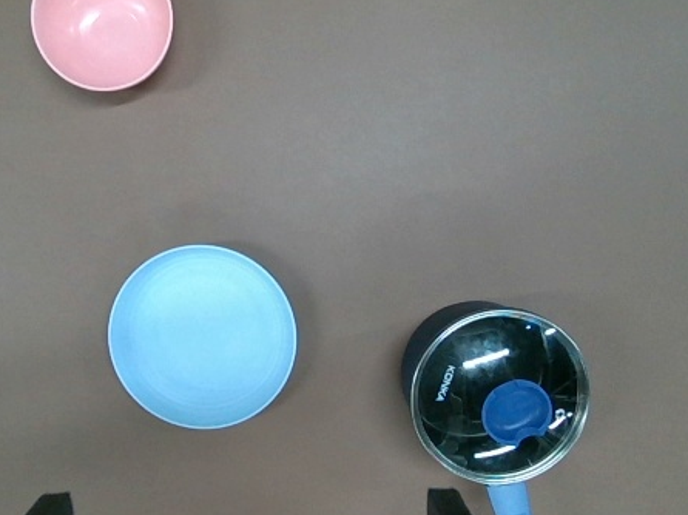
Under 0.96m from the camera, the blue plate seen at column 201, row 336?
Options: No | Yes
Yes
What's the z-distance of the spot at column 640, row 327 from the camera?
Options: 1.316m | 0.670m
0.670m
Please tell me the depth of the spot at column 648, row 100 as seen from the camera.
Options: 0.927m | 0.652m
0.652m
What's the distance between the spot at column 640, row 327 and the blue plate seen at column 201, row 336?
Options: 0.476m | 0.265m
0.476m
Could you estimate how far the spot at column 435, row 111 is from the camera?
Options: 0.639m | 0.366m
0.639m
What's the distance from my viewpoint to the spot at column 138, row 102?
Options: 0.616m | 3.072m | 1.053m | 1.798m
0.616m
